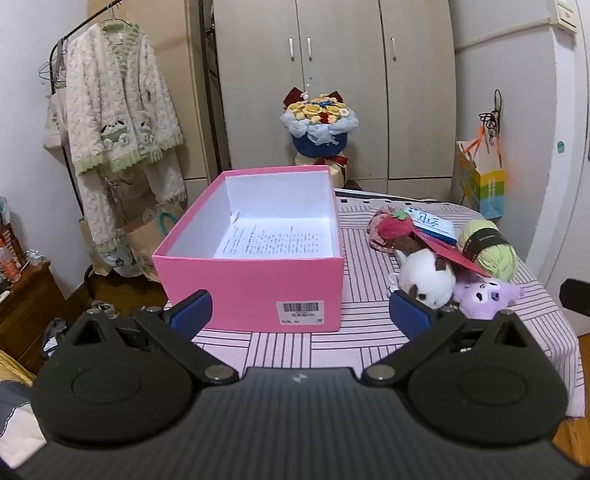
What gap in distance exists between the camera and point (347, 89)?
1.041 metres

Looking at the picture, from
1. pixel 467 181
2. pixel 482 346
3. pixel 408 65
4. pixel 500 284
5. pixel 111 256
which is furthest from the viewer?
pixel 111 256

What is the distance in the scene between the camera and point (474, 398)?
0.140 feet

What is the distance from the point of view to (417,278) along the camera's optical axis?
11.87 inches

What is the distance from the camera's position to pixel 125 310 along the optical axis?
1.228 m

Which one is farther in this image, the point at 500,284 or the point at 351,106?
the point at 351,106

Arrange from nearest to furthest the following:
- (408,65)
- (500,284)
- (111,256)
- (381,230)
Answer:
(500,284) → (381,230) → (408,65) → (111,256)

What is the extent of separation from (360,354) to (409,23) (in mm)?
1254

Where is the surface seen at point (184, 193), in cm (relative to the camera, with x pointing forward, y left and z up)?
(136.8, 60.0, 18.0)

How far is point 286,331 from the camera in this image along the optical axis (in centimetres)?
30.9

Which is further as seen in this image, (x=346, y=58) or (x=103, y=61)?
(x=346, y=58)

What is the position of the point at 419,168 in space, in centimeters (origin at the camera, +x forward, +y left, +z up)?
(119.1, -57.0, 27.9)

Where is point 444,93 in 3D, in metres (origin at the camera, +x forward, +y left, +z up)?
(1.014, -0.667, 0.608)

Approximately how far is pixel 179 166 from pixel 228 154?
28.7 cm

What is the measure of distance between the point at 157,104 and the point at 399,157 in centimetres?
112.6

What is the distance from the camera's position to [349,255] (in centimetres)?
44.9

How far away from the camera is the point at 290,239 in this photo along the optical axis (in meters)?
0.490

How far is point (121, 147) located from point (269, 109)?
631mm

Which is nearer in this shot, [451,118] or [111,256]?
[451,118]

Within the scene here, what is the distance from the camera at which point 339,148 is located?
0.946 m

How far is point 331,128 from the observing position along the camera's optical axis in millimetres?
864

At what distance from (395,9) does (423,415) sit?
1326 millimetres

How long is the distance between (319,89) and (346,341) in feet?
3.384
